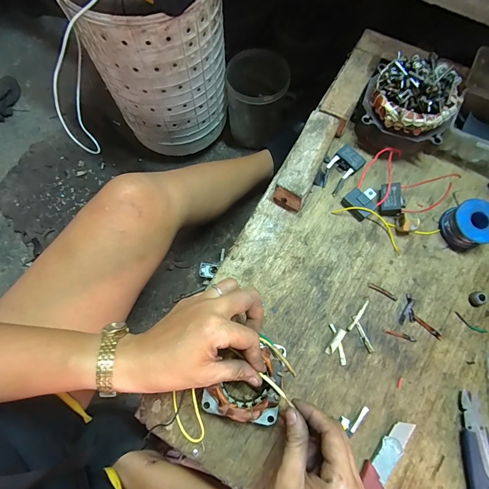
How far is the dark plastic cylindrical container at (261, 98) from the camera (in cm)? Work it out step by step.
Edge pixels: (257, 48), (257, 149)
Physical size ≈ 24.2 cm
Size in the image = 149 - 48 = 101 px
Focal length ≈ 310 px
Depth = focal length · physical size / size in the image = 310 · 24.2 / 101 = 74.3 cm
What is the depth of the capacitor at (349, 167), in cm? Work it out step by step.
Edge pixels: (357, 151), (323, 186)
Physical size ≈ 6.4 cm
Size in the image = √((357 - 323)² + (186 - 151)²) = 49 px
Depth = focal length · physical size / size in the image = 310 · 6.4 / 49 = 40.5 cm
